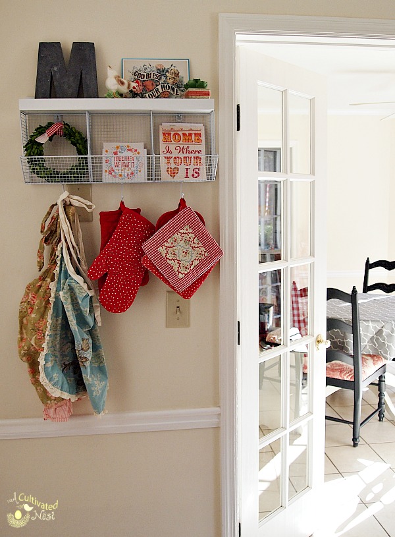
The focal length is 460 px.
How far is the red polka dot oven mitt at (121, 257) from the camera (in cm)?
149.9
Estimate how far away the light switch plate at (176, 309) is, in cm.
164.0
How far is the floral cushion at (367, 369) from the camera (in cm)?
299.8
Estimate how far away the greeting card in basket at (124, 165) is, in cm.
150.6
